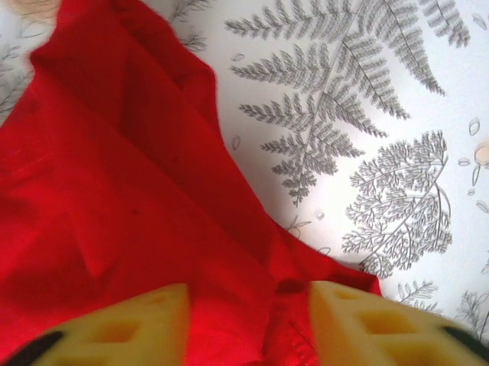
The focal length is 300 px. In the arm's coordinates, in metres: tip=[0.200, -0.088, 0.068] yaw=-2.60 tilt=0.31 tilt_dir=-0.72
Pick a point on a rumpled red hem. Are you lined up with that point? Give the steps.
Rumpled red hem: at (114, 191)
Spot straight below the gripper: (257, 253)
Gap right in the picture ≈ -0.048 m
Gap up in the picture ≈ 0.032 m
Picture right, in the arm's axes = (cos(yaw), sin(yaw)) = (cos(-2.60), sin(-2.60)) = (-0.857, -0.516)
Picture up, in the arm's axes = (-sin(yaw), cos(yaw)) = (0.516, -0.857)
Move = gap right * picture right + gap up * picture up = -0.048 * (-0.857, -0.516) + 0.032 * (0.516, -0.857) = (0.058, -0.003) m
New position = tip + move = (0.200, -0.088) + (0.058, -0.003) = (0.258, -0.091) m
Length of the move = sqrt(0.058^2 + (-0.003)^2) = 0.058 m
Lined up (within 0.02 m)? 0.058 >= 0.02, so no
